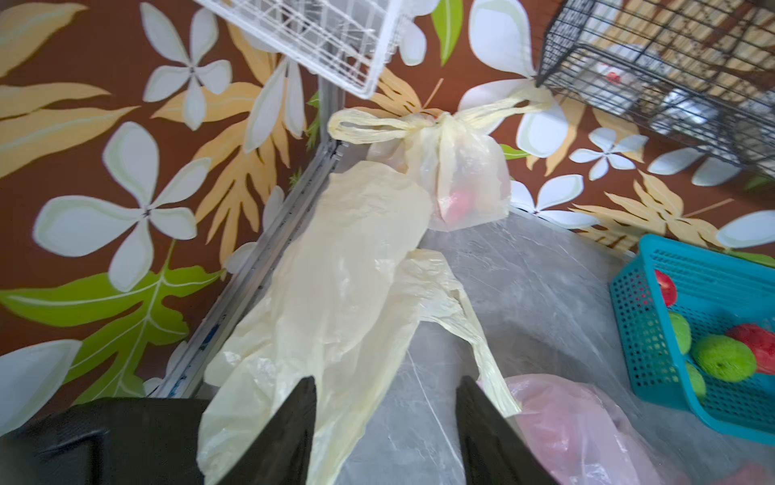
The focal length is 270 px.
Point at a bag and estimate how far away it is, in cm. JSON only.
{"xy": [453, 159], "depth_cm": 40.4}
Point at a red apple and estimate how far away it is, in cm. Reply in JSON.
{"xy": [671, 287], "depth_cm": 45.6}
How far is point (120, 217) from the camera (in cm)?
22.5
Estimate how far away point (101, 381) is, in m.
0.267
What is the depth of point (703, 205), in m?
0.460
